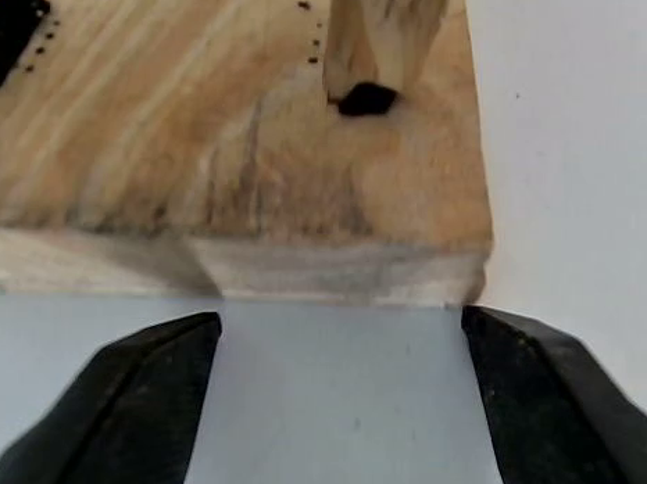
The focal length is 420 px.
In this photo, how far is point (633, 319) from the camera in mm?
93

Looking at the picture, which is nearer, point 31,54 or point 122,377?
point 122,377

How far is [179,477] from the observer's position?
0.247 feet

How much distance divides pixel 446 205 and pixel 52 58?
3.92 inches

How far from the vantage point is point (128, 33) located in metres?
0.112

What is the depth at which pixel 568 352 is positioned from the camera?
0.064 metres

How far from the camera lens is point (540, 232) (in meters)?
0.106

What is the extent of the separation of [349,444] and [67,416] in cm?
5.3

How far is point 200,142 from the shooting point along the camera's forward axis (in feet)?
0.298

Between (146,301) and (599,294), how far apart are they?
0.360 ft

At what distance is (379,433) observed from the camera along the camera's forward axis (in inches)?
3.46

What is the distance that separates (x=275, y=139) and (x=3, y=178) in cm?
5.6

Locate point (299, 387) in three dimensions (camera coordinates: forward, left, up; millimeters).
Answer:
(95, 6, -34)

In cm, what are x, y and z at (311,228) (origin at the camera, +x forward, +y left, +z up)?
(7.8, 0.2, 0.2)

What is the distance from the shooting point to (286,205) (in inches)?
3.18

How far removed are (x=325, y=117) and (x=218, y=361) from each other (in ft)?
0.201

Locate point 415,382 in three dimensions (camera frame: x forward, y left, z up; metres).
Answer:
(0.092, -0.021, -0.032)

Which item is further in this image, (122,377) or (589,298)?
(589,298)

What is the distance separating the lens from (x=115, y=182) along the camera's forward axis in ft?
0.288

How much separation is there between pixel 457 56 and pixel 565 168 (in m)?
0.046
